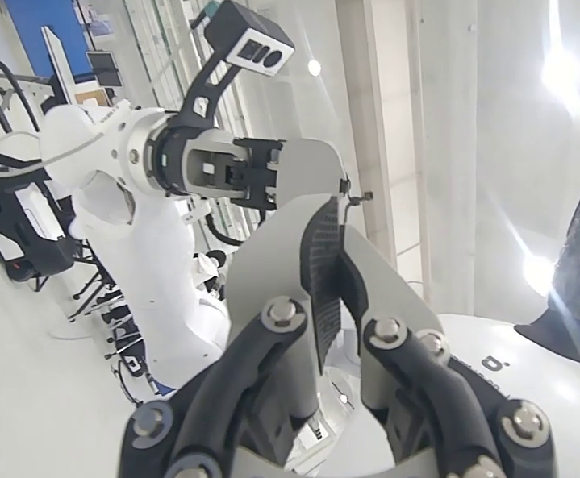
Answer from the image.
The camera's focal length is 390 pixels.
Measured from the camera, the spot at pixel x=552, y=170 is 338cm away.
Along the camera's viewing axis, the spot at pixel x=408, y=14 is 388cm out.
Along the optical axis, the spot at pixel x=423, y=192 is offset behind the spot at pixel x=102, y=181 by 447cm.
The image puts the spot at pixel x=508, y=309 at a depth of 435cm.
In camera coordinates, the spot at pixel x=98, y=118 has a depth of 33cm.
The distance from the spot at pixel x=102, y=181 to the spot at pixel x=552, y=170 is 408cm.
